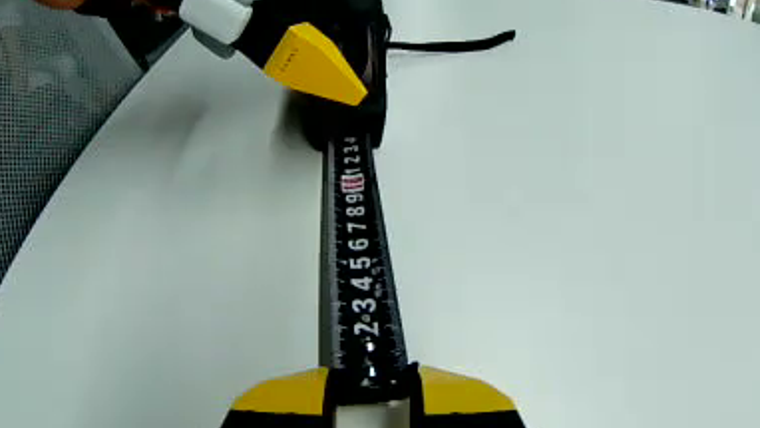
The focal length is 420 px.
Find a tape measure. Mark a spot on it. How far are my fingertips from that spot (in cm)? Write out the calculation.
Where the fingertips would meet: at (389, 364), depth ≈ 12.5 cm
Tape measure: at (363, 347), depth ≈ 12.3 cm
Forward = object depth − fingertip depth = 12.3 − 12.5 = -0.2 cm
Right of the fingertips ≈ -0.8 cm
Down from the fingertips ≈ -0.7 cm
Distance = √(forward² + right² + down²) = √((-0.2)² + (-0.8)² + (-0.7)²) = 1.1 cm
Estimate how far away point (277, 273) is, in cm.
16.5
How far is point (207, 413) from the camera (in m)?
0.116
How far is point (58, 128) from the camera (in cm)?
25.8
